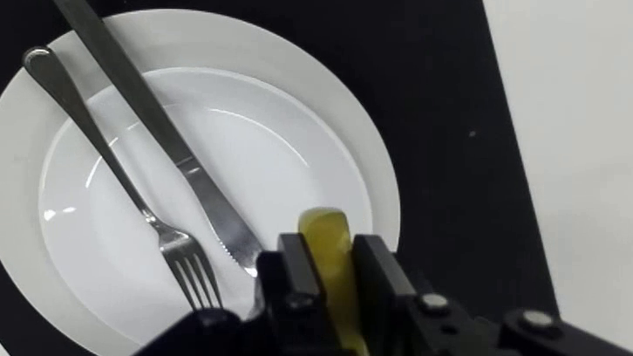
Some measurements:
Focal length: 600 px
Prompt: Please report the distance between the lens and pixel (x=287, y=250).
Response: 153 millimeters.

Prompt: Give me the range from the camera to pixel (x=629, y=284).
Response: 386 millimeters.

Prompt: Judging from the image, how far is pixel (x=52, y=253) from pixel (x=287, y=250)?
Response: 241 millimeters.

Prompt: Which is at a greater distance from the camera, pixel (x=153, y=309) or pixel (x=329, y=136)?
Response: Pixel (x=153, y=309).

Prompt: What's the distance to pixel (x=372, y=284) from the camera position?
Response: 150 millimeters.

